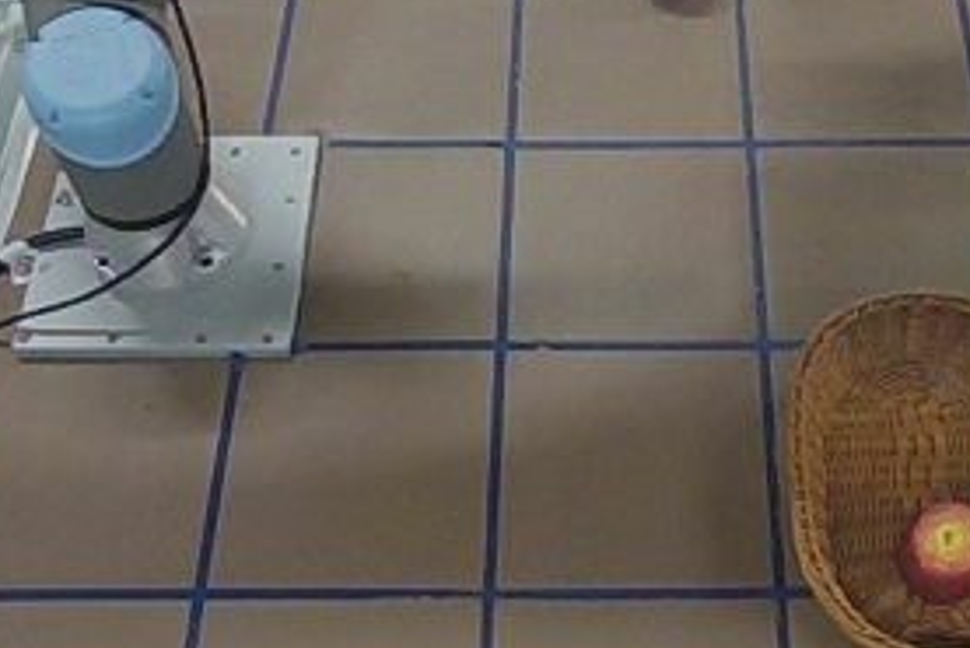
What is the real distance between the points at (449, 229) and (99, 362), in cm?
34.4
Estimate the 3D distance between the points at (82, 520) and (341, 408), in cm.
23.5
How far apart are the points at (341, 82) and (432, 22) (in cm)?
12.6
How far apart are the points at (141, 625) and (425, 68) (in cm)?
63.9
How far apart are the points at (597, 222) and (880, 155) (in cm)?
29.5
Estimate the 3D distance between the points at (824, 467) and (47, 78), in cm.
70.3
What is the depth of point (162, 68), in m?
1.037
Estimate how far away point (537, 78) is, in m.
1.344
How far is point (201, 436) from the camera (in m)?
1.140
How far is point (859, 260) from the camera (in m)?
1.227
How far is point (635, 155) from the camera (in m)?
1.291
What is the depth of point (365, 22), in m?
1.383
